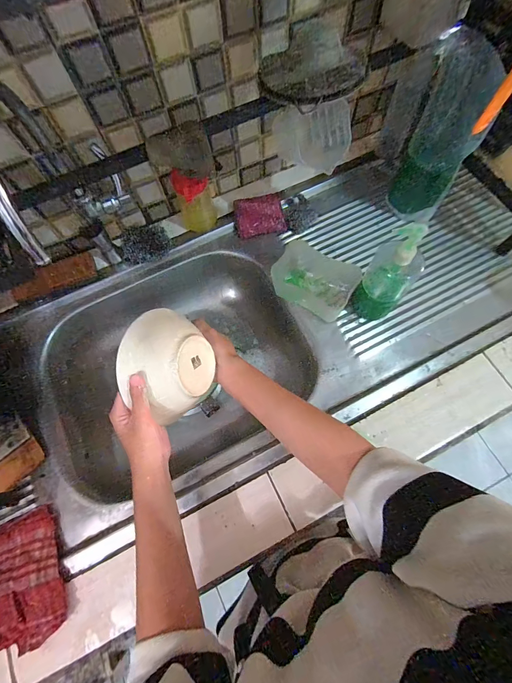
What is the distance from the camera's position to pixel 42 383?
0.56 m

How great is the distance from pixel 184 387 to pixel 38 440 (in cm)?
30.5

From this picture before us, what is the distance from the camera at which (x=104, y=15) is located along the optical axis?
35.3cm

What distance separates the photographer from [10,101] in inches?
15.14

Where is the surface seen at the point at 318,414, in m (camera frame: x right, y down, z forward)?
(0.076, 0.090, 0.389)

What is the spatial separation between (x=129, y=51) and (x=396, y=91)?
0.45 meters

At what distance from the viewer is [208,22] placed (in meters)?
0.40

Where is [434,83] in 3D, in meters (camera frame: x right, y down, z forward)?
(0.276, -0.399, 0.489)

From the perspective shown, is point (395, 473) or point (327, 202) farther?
point (327, 202)

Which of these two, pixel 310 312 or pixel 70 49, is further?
pixel 310 312

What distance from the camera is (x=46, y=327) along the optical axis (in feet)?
1.92

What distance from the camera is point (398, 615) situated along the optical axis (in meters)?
0.22

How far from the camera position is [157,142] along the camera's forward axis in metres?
0.50

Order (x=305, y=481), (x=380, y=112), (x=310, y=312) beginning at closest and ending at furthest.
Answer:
(x=305, y=481) → (x=310, y=312) → (x=380, y=112)

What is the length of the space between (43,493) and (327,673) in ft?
1.53

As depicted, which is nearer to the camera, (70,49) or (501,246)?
(70,49)

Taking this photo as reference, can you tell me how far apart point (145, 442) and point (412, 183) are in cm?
63.3

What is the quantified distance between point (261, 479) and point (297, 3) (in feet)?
2.17

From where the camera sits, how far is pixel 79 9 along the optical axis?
13.63 inches

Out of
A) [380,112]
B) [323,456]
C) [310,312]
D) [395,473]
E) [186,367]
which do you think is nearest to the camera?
[395,473]

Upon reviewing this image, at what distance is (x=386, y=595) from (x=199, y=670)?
193mm

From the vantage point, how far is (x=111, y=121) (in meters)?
0.45

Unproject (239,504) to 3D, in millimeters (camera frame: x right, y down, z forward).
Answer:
(-24, 238, 463)
